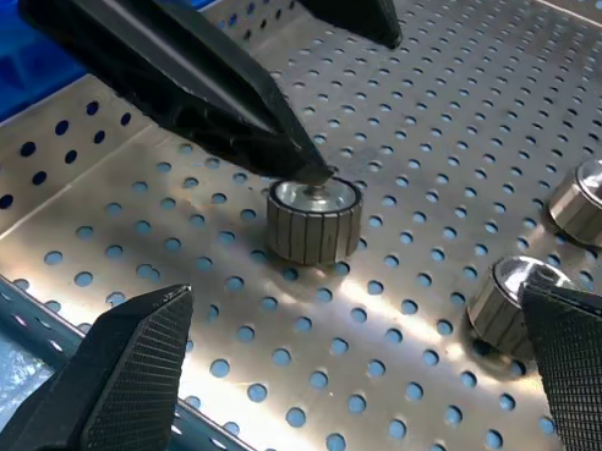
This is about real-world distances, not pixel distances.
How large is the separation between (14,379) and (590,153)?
12.47 inches

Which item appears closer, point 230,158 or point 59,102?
point 230,158

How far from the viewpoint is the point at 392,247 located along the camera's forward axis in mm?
217

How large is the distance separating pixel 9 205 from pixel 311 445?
143mm

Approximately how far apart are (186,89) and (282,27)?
0.719 feet

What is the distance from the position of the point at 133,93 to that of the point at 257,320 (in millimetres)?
96

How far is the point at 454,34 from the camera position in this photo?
13.82 inches

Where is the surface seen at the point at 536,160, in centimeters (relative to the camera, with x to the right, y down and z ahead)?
(13.4, -3.7, 27.5)

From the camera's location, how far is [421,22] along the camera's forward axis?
35.3cm

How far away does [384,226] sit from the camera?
0.224m

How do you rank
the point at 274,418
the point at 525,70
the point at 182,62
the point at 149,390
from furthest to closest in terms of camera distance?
the point at 525,70, the point at 274,418, the point at 182,62, the point at 149,390

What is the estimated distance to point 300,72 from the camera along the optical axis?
0.946ft

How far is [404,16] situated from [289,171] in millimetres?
271

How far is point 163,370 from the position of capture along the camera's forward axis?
8.4 cm

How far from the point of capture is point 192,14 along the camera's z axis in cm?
11.3

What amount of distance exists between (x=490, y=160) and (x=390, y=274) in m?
0.109

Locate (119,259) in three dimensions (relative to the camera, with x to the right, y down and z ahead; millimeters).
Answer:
(-72, 14, 191)

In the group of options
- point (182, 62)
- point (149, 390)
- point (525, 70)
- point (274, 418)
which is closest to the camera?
point (149, 390)

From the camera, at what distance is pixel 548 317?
0.092m

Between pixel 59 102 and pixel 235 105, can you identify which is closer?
pixel 235 105

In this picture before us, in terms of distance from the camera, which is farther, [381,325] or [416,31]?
[416,31]

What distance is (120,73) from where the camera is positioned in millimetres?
119

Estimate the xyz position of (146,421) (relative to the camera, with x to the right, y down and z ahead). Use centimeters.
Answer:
(-2.4, 3.1, 7.4)
